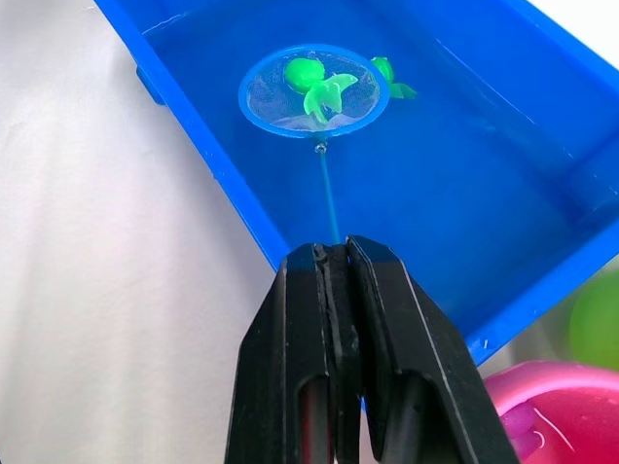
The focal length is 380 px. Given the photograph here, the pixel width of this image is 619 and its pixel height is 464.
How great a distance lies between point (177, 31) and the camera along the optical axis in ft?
0.901

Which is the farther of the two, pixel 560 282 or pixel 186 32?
pixel 186 32

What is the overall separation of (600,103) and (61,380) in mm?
309

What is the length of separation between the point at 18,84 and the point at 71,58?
1.66 inches

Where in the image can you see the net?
(313, 89)

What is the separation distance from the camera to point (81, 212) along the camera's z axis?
0.238 metres

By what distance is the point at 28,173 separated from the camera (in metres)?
0.250

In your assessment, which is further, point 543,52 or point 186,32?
point 186,32

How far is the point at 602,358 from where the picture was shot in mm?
170

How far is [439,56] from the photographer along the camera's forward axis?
0.247 meters

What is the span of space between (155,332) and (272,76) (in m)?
0.154

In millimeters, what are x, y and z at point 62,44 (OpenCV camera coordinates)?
(-193, -147, 292)

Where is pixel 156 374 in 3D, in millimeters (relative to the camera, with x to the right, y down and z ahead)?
(-81, 75, 200)

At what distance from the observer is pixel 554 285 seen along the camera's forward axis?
0.139 metres

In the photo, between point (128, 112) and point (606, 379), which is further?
point (128, 112)

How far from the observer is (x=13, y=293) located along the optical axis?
0.718 feet

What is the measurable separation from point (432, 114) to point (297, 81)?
0.088 metres

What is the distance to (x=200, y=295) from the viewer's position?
213 mm
